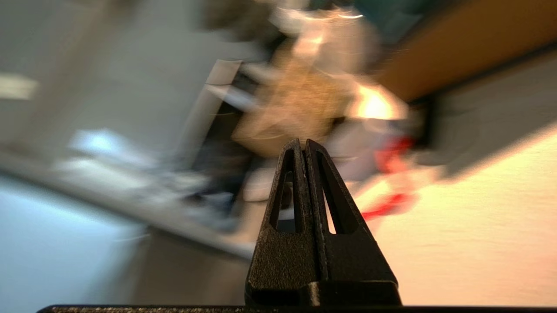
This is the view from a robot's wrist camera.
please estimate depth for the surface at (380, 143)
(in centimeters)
52.1 cm.
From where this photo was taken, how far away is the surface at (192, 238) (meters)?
0.764 m.
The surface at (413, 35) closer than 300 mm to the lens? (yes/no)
No.
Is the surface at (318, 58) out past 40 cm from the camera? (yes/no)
Yes.
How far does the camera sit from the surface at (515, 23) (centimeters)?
33.8 cm.
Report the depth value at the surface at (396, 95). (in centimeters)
52.3 cm.
